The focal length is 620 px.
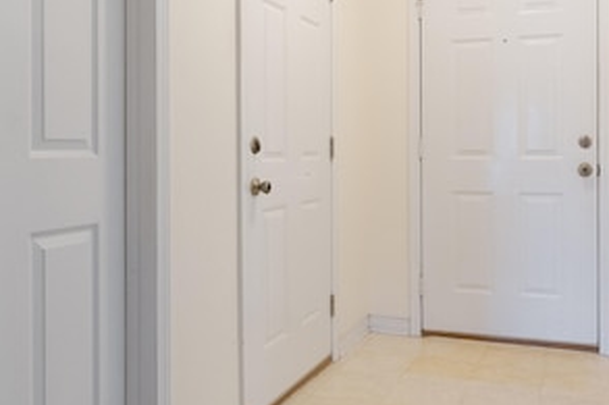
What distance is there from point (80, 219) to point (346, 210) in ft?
5.55

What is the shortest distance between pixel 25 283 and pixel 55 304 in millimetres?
107

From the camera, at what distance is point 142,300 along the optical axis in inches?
70.8

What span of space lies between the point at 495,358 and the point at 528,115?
1.23 m

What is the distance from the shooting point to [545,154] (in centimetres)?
308

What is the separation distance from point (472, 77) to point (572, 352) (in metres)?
1.49

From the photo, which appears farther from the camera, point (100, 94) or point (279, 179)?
point (279, 179)

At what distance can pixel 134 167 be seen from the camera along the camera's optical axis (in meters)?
1.79

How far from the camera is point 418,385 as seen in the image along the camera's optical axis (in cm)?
270

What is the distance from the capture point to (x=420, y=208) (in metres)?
3.36

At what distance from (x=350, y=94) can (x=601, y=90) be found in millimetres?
1250

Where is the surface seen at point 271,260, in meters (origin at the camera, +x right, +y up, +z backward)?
(-0.12, -0.22, -2.46)

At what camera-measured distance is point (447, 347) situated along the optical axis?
319 centimetres

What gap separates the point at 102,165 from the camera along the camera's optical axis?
1.72 m

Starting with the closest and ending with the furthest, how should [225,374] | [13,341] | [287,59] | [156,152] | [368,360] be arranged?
[13,341] → [156,152] → [225,374] → [287,59] → [368,360]

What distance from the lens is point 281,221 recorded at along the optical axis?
2542 millimetres

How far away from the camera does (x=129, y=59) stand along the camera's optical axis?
1.77 m

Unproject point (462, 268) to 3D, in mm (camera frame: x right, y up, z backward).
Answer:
(858, -353, -3306)

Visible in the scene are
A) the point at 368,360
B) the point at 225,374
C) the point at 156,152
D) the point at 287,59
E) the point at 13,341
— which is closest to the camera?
the point at 13,341

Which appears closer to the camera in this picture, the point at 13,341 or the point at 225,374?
the point at 13,341

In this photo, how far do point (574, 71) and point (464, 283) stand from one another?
1.24 metres

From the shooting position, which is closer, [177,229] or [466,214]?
[177,229]

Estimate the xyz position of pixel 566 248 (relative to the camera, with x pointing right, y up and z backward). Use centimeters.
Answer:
(134, -23, -308)
